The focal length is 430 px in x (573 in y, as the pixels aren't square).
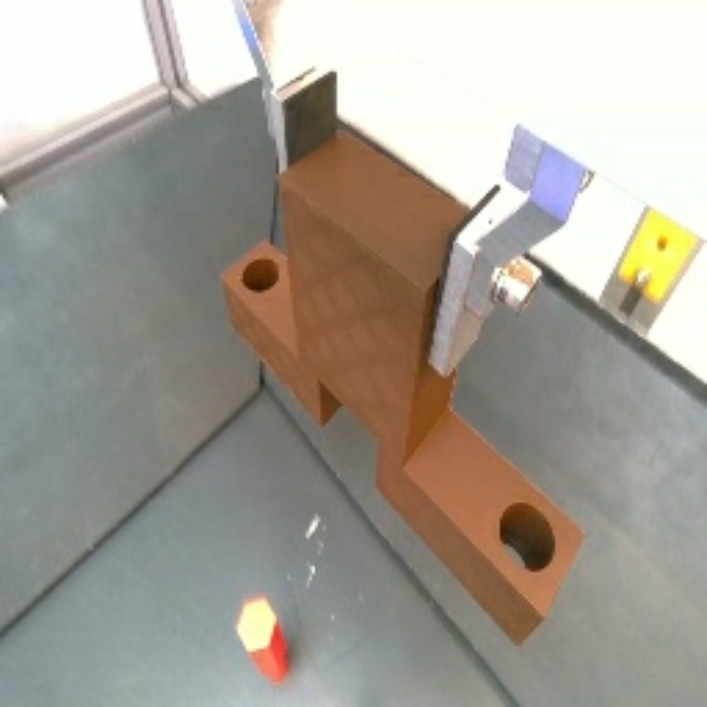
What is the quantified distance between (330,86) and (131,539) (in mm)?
344

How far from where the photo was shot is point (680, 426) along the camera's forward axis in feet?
0.871

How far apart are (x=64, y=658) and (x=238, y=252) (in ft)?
0.952

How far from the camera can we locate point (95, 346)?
1.181ft

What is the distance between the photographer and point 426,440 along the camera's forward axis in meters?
0.184

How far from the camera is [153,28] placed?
28.54 inches

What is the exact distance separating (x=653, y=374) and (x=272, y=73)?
0.270 metres

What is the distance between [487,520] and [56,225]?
358 millimetres

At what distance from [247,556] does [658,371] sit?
1.055 feet

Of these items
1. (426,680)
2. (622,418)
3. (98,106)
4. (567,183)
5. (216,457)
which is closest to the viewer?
(567,183)

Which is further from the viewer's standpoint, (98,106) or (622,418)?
(98,106)

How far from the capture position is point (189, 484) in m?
0.397

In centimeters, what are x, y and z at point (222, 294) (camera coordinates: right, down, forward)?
(-11.8, -4.5, 41.6)

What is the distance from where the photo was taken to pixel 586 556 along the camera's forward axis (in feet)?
0.951

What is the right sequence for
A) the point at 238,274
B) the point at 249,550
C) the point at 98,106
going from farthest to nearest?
the point at 98,106 > the point at 249,550 > the point at 238,274

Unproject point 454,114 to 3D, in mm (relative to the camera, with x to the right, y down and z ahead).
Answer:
(106, -176, 417)

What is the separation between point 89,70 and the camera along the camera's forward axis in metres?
0.699

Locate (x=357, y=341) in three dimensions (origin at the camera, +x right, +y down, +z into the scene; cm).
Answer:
(0.5, -0.4, 15.7)

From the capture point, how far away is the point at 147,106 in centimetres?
75.0

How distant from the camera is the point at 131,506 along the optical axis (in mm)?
377

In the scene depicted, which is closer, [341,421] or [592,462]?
[592,462]

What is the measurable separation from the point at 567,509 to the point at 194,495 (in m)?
0.306

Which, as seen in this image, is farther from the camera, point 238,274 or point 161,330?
point 161,330
